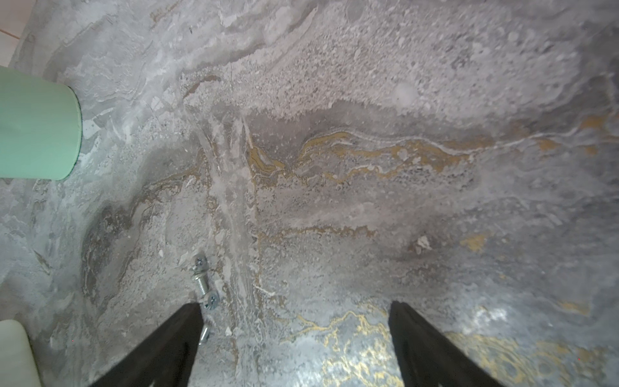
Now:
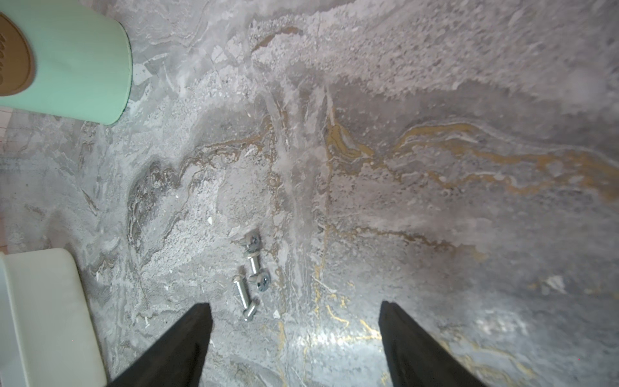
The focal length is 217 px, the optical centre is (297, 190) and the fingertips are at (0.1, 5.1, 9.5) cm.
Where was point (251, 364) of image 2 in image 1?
out of view
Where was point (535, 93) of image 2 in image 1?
[379, 103]
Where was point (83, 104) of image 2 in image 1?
[35, 163]
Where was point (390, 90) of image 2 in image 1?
[288, 114]
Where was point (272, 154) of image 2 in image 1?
[208, 180]
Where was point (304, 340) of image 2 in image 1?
[254, 350]
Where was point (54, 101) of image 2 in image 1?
[6, 165]
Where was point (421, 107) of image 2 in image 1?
[311, 124]
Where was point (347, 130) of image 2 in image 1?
[262, 150]
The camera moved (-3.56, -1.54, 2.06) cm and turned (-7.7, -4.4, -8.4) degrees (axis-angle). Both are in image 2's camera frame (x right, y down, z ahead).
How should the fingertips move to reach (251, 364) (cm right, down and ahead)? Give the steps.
Same point in image 1: out of view, so can't triangulate
Depth ≈ 16.8 cm
Right of the camera ≈ -3.5 cm
Down from the camera ≈ 12.6 cm
From the fingertips = (right, down, depth) - fingertips = (-3.5, 12.6, 16.8) - (0.1, 5.1, 9.5) = (-3.6, 7.5, 7.3) cm
Between the fingers? no
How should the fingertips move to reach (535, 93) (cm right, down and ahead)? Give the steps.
Same point in image 1: (379, 103)
Lens distortion: small
Without the rotation = (379, 103) rotated by (7.7, 4.4, 8.4) degrees = (420, 79)
Shift in x = 420 - 535 = -115 px
Pixels from centre = 420 - 297 = 123 px
Depth = (focal length * move right - pixels from centre * move ahead) / shift = (217 * (-3.56) - 123 * 2.06) / (-115) = (-772.52 - 253.38) / (-115) = -1025.9 / (-115) = 8.9 cm
Right of the camera ≈ 9.8 cm
Down from the camera ≈ -3.8 cm
From the fingertips = (right, down, depth) - fingertips = (9.8, -3.8, 8.9) - (0.1, 5.1, 9.5) = (9.7, -8.9, -0.6) cm
Between the fingers? no
